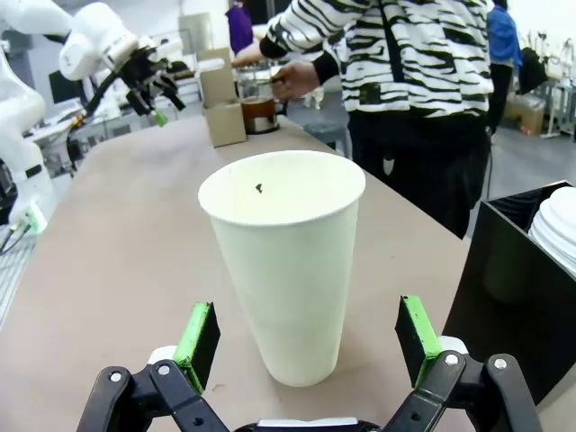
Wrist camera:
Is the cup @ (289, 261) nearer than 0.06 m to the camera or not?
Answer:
no
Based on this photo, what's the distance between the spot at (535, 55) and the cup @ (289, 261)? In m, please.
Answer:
4.542 m
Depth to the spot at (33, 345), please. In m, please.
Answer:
0.275 m
